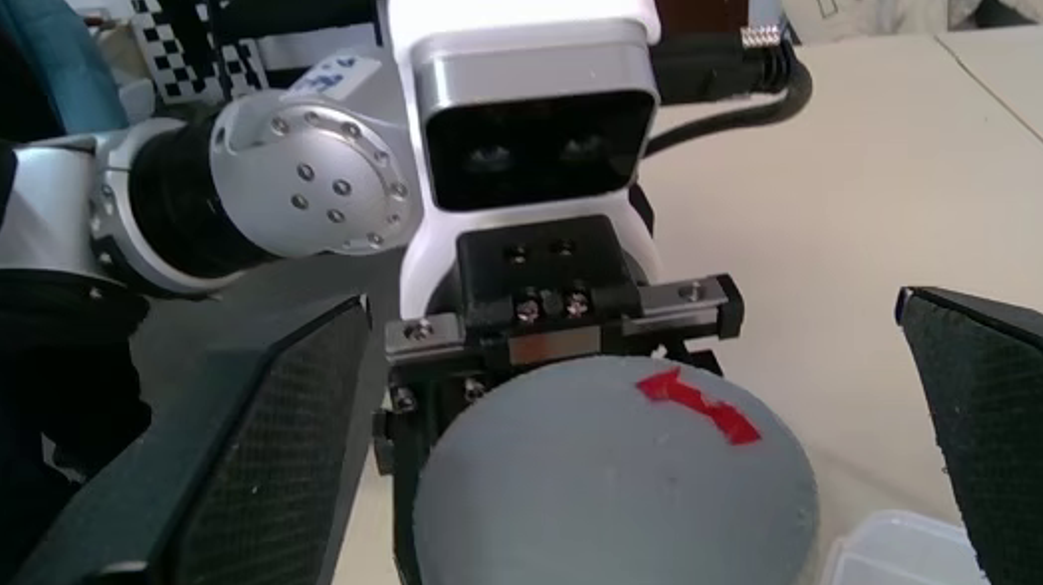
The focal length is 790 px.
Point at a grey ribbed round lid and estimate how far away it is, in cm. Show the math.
Position in the image: (614, 552)
Edge pixels: (417, 537), (815, 537)
Apparent size = 815 - 417 = 398 px
Physical size ≈ 4.5 cm
Depth = focal length * physical size / apparent size = 790 * 4.5 / 398 = 8.9 cm
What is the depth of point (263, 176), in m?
0.249
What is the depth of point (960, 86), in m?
0.588
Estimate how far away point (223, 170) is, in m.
0.252
